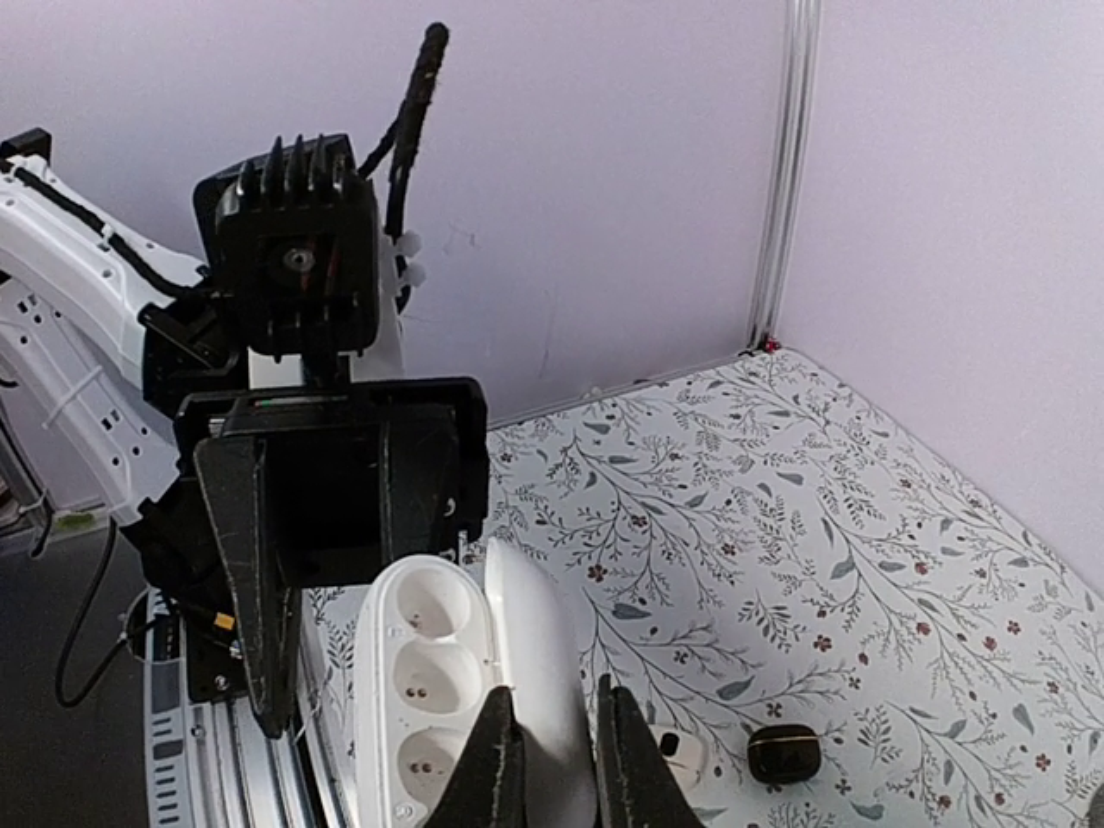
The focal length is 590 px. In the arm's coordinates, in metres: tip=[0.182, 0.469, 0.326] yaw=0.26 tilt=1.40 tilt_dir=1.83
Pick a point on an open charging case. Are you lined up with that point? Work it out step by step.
Open charging case: pixel (432, 689)
Where the gripper would land if lowered vertically: (562, 711)
Gap right in the image ≈ -0.023 m
Gap up in the image ≈ 0.003 m
Image right, in the arm's axes = (cos(yaw), sin(yaw)) = (cos(0.26), sin(0.26)) = (0.966, 0.257)
Image up, in the arm's axes = (-sin(yaw), cos(yaw)) = (-0.257, 0.966)
Move = gap right · image right + gap up · image up = -0.023 · (0.966, 0.257) + 0.003 · (-0.257, 0.966) = (-0.023, -0.003) m
Target = tip + move = (0.182, 0.469) + (-0.023, -0.003) = (0.159, 0.466) m
Distance to move = √((-0.023)² + (-0.003)²) = 0.023 m
Lined up (within 0.02 m)? 0.023 ≥ 0.02, so no
